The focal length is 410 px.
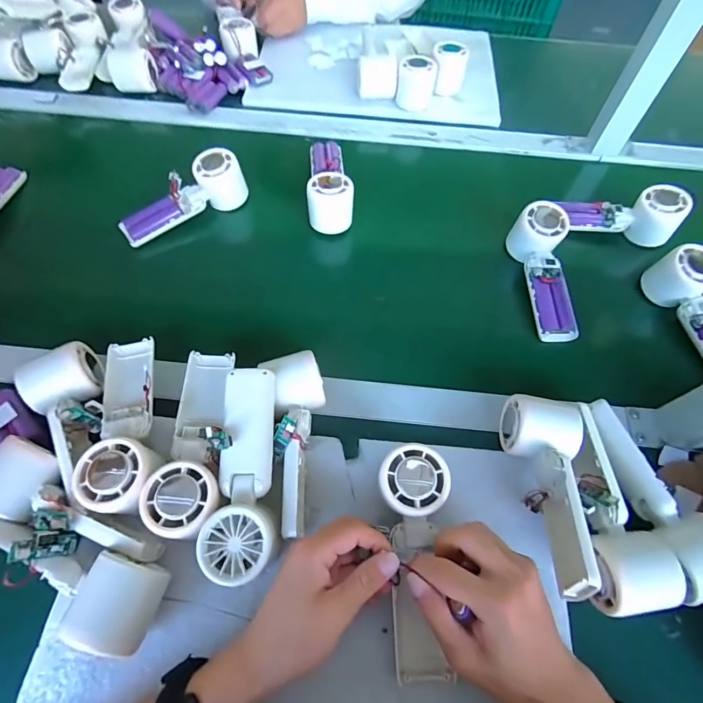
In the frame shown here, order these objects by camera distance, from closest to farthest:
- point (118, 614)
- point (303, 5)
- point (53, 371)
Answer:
point (118, 614) → point (53, 371) → point (303, 5)

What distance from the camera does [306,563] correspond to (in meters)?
0.280

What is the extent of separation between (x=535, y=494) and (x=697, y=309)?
30.0cm

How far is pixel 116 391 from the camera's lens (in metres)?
0.392

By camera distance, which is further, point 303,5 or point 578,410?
point 303,5

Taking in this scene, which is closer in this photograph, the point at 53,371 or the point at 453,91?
the point at 53,371

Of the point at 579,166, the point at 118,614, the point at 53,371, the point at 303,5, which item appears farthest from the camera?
the point at 303,5

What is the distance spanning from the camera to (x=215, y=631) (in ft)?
1.067

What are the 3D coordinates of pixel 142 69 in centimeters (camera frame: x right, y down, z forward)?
(-32.2, -43.5, 64.1)

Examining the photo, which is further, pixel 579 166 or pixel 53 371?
pixel 579 166

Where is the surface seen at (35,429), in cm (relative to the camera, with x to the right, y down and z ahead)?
(-29.7, 7.4, 38.9)

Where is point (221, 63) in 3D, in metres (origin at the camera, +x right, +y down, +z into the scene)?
(-0.210, -0.465, 0.670)

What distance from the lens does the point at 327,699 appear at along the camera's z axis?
30.5 cm

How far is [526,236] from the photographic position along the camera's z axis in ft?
1.619

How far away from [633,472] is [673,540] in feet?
0.194

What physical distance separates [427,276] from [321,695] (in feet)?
1.481

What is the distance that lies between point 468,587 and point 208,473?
0.207m

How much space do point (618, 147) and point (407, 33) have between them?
40.5 cm

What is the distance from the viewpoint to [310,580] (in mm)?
274

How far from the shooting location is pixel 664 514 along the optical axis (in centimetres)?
34.1

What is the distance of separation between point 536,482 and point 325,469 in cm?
18.6

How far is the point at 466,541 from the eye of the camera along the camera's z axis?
0.959 ft

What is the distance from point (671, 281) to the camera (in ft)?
1.533
